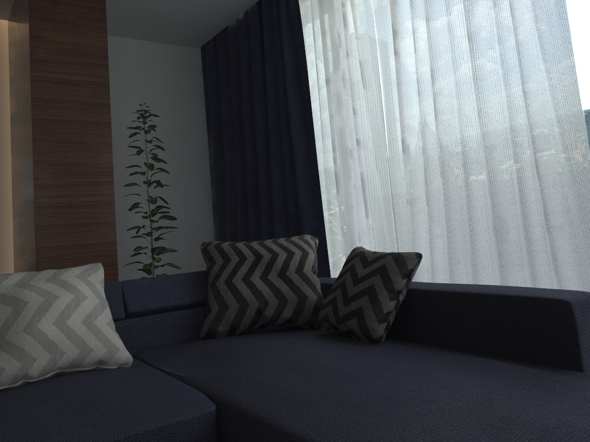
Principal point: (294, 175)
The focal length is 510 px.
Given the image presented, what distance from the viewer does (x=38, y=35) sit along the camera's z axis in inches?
121

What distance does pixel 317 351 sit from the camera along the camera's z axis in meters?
1.77

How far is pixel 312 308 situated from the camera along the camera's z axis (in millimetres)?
2281

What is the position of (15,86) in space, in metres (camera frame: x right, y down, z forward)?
(-1.97, -0.63, 3.59)

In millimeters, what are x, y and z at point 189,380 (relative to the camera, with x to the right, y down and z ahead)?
(-347, 678, 1681)

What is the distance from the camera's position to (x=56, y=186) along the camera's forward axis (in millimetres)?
3010

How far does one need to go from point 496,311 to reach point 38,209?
98.4 inches

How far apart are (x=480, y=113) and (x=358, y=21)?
111 centimetres

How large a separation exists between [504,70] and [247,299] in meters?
1.57

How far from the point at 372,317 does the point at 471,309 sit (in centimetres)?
35

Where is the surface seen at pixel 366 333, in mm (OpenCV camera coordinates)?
(265, 583, 1878)

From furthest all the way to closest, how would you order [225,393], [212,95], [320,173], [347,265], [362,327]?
[212,95], [320,173], [347,265], [362,327], [225,393]

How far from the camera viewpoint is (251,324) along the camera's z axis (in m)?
2.27

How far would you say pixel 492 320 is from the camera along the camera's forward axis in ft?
5.56

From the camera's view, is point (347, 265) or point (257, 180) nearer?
point (347, 265)

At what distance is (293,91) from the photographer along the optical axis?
3639 mm

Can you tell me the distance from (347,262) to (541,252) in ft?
2.82

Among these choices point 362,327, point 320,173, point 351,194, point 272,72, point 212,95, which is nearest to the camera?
point 362,327

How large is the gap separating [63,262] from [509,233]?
244 cm

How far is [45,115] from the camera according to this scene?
303 centimetres

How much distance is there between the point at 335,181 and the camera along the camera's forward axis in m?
3.31

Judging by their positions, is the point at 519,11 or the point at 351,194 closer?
the point at 519,11

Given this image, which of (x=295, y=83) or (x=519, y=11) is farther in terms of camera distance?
(x=295, y=83)
